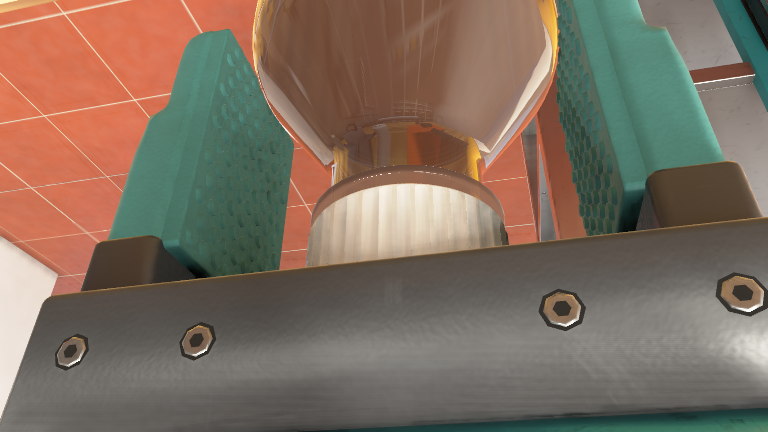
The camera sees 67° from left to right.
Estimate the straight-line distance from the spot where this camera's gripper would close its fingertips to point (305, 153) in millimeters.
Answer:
1730

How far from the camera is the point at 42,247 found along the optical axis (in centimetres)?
234.5

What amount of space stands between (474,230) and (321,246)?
0.076 feet

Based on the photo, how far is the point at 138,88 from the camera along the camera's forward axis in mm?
1604

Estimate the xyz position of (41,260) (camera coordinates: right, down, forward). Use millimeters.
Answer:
(-1449, 188, 2436)

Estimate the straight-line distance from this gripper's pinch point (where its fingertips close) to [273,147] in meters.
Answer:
0.035

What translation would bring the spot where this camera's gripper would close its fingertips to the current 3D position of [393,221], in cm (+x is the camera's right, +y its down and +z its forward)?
(-0.3, 3.4, -4.5)

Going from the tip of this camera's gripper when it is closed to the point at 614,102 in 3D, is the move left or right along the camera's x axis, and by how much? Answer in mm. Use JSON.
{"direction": "right", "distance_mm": 29}

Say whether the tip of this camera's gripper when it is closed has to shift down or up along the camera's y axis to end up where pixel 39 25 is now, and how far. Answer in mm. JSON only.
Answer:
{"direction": "up", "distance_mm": 440}

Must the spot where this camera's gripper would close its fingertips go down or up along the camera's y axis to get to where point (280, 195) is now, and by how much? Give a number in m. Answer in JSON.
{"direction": "down", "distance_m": 0.028}

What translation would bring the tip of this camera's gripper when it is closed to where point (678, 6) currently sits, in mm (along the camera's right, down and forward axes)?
(460, -298, 781)

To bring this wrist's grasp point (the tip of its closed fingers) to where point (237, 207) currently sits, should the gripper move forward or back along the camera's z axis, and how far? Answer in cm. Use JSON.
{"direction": "back", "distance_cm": 1.7}

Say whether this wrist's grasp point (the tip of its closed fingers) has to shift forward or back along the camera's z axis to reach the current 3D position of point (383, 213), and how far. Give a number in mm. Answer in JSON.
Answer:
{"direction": "back", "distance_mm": 43}

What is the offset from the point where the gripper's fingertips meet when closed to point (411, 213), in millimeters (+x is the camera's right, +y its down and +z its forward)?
(-1, 32, -44)

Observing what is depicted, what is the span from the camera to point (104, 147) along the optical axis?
1.817 m

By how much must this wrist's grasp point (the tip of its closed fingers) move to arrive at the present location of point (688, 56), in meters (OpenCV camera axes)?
(0.519, -0.242, 0.864)

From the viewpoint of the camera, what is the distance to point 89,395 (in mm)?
70

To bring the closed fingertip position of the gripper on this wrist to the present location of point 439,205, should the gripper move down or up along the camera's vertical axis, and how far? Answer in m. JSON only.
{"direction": "down", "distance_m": 0.031}
